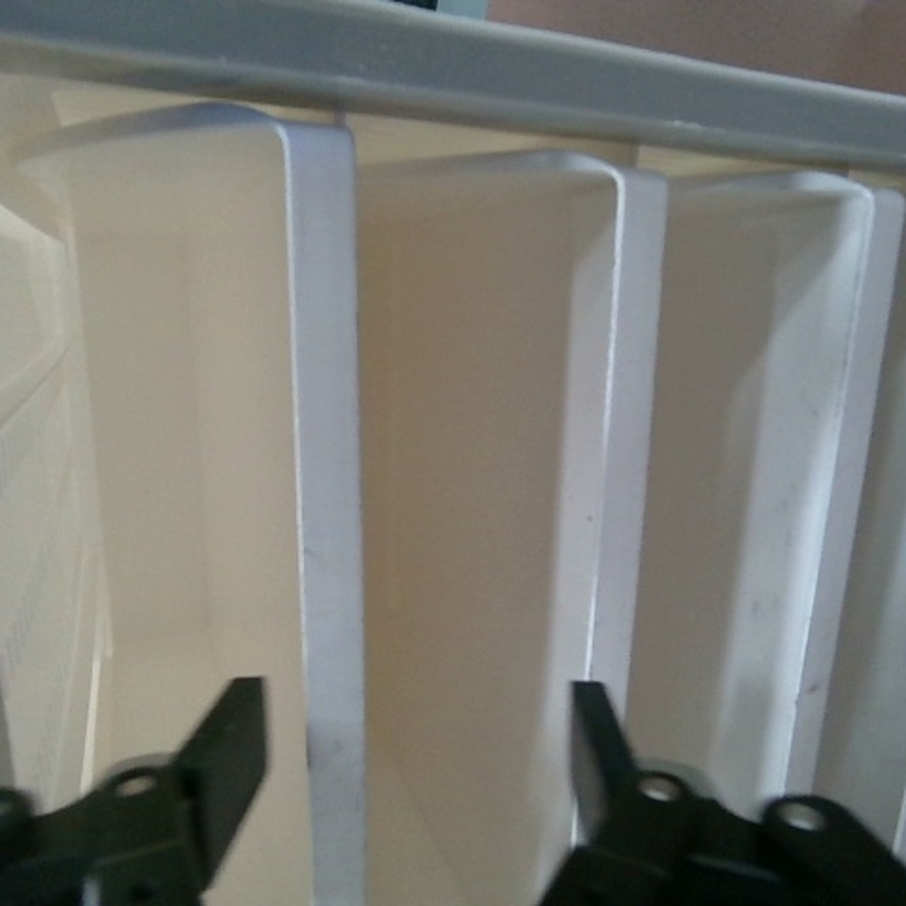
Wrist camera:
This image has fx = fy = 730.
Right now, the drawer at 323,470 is 71 mm from the gripper tips.
